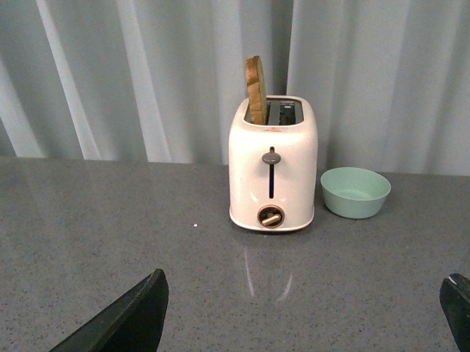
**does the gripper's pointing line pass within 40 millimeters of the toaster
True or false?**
False.

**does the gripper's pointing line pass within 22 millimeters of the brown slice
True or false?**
False.

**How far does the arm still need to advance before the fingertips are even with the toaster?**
343 millimeters.

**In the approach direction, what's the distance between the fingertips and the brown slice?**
447 millimeters.

